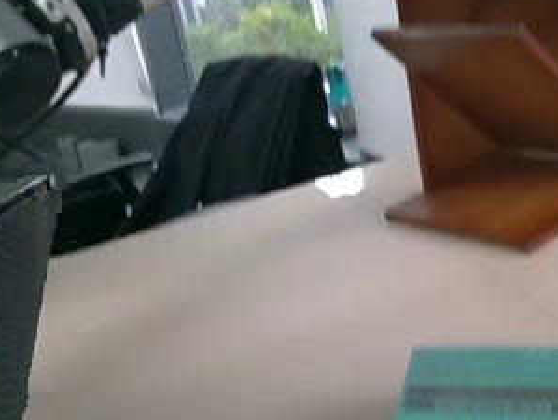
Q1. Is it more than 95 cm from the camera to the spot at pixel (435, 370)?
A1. nope

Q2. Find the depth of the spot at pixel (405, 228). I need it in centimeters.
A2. In this image, the depth of the spot at pixel (405, 228) is roughly 68.1 cm.

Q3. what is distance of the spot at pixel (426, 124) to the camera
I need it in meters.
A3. The depth of the spot at pixel (426, 124) is 0.720 m.

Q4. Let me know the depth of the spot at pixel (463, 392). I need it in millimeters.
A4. The spot at pixel (463, 392) lies at roughly 411 mm from the camera.

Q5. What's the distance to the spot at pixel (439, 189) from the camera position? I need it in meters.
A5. The distance between the lens and the spot at pixel (439, 189) is 0.724 m.

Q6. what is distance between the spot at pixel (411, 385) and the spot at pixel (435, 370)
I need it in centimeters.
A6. The real-world distance between the spot at pixel (411, 385) and the spot at pixel (435, 370) is approximately 1.8 cm.

